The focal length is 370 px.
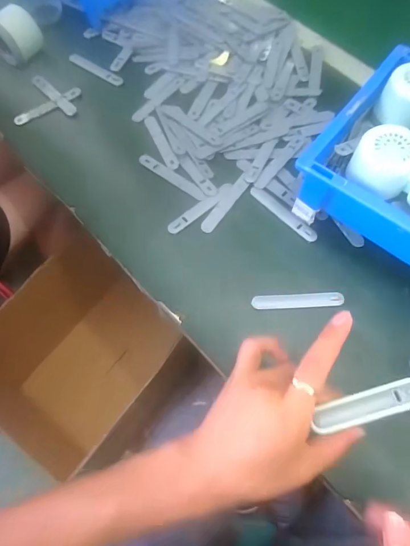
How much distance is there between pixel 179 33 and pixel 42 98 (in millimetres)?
208

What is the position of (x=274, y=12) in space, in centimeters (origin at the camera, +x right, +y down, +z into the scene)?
(10.2, -38.0, 53.6)

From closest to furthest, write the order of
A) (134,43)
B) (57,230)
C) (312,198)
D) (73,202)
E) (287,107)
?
(312,198) < (73,202) < (287,107) < (134,43) < (57,230)

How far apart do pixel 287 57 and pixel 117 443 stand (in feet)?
1.921

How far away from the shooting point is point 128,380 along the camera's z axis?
752 millimetres

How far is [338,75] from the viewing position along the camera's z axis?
0.500 meters

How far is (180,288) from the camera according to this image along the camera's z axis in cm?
38.7

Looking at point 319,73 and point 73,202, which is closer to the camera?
point 73,202

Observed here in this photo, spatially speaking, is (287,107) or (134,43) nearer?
(287,107)

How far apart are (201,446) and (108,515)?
8.2 cm

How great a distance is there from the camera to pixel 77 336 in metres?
0.771

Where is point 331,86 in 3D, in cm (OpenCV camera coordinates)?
(16.9, -25.0, 49.1)

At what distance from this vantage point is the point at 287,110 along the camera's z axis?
467 mm

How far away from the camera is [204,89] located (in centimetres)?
48.3

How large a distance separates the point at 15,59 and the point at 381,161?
0.478 metres

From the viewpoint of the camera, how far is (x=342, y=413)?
1.007ft

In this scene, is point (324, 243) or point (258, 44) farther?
point (258, 44)

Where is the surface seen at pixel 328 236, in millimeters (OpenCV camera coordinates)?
(137, -41, 409)

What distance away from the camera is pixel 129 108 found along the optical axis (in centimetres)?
47.7

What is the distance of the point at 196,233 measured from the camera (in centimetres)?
41.1

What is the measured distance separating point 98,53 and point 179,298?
14.91 inches

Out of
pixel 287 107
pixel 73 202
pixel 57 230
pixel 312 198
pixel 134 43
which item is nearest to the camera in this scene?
pixel 312 198

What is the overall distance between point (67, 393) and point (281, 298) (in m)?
0.546
